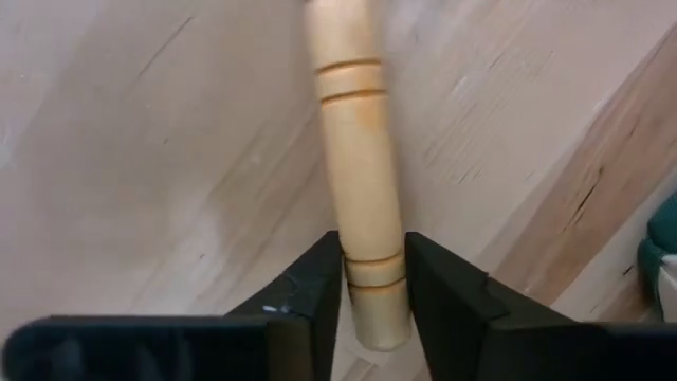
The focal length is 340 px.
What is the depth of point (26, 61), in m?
0.083
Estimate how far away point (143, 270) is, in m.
0.102
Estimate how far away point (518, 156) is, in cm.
11.7
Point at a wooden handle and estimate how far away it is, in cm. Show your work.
Location: (351, 89)
Edges: (330, 178), (393, 168)
Size in the image = sqrt((393 - 330)**2 + (178 - 168)**2) = 64 px
Physical size ~ 1.6 cm
Distance from the camera = focal length * physical size / size in the image = 340 * 1.6 / 64 = 8.5 cm
